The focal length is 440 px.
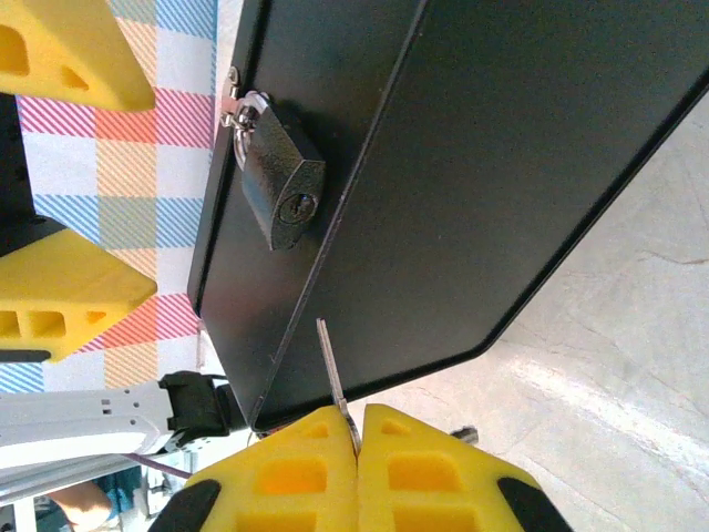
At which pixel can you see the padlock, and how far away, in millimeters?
[283, 188], 118 millimeters

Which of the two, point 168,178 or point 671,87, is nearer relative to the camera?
point 671,87

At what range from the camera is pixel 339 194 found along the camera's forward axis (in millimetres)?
119

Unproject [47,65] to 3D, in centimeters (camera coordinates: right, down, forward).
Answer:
(-7.3, -4.9, 10.4)

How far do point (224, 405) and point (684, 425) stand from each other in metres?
0.449

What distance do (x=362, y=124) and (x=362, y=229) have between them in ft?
0.107

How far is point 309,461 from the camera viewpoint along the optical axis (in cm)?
7.1

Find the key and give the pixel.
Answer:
[331,371]

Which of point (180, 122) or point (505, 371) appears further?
point (180, 122)

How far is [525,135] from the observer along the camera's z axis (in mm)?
138

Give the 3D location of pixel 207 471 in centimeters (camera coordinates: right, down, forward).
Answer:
(-2.2, 3.2, 6.7)

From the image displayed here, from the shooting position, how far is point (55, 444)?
0.395 m

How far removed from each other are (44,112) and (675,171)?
0.735 m

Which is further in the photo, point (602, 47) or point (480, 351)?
point (480, 351)

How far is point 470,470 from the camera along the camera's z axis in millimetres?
65

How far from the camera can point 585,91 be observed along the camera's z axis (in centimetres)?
13.9

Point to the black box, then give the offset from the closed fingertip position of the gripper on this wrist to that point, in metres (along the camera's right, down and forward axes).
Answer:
[499, 166], offset (0.048, -0.068, 0.050)

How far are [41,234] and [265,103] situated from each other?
0.103 meters

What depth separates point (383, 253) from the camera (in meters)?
0.144

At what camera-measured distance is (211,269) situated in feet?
0.667

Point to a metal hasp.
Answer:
(236, 105)
